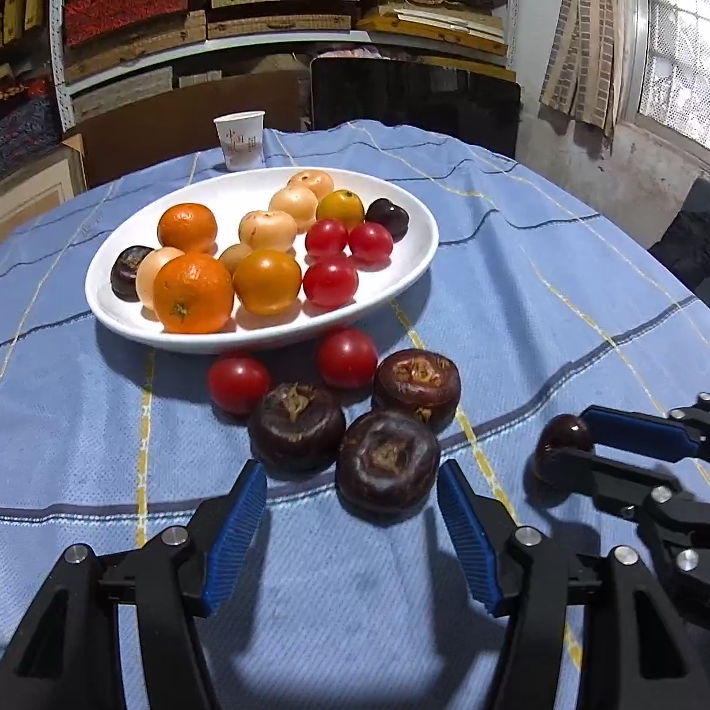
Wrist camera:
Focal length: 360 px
If someone wrongly assumed the paper cup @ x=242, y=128 and the red tomato @ x=348, y=357 were equally far from the camera, would they overestimate or underestimate how big the red tomato @ x=348, y=357 is compared with the paper cup? Return JSON. -> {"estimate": "overestimate"}
Suppose the image is mirrored so that its top and bottom trade places. Is the paper cup then on the left or right side? Return JSON. -> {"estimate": "left"}
To set a sponge in the opposite half of the image from the paper cup, should the robot put it in the right or left half? Return JSON. -> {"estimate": "right"}
